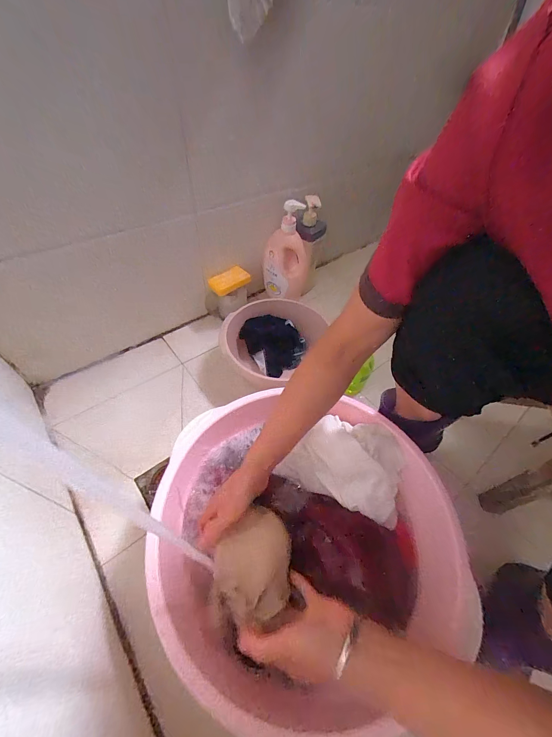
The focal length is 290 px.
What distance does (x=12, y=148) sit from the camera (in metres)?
0.368

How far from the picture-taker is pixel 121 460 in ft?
1.912

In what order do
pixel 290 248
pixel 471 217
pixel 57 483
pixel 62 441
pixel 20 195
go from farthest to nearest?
pixel 290 248 → pixel 62 441 → pixel 57 483 → pixel 20 195 → pixel 471 217

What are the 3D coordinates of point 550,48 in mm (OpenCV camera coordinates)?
(156, -182, 167)

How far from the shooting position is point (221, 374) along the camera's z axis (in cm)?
73.5

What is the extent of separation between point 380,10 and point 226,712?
0.952 metres

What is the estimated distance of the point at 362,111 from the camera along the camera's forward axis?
648 mm

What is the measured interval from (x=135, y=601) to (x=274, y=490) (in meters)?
0.259

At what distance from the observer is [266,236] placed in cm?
79.9

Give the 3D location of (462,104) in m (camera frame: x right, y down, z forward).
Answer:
(0.122, -0.173, 0.193)

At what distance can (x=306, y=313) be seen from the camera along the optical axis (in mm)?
755

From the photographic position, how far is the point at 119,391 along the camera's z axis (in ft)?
2.162

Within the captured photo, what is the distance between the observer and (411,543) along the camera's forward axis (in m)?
0.433

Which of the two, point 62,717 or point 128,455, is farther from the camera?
point 128,455

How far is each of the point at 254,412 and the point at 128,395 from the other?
0.336m

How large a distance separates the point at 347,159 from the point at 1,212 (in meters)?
0.736

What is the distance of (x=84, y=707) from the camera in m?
0.267

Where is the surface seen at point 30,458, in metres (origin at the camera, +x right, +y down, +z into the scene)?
(-0.440, 0.162, 0.528)

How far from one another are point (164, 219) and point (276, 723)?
2.484ft

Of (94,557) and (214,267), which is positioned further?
(214,267)

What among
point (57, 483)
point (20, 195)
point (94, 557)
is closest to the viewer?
point (20, 195)

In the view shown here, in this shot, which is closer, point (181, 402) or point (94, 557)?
point (94, 557)

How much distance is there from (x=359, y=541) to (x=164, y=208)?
68.9 centimetres
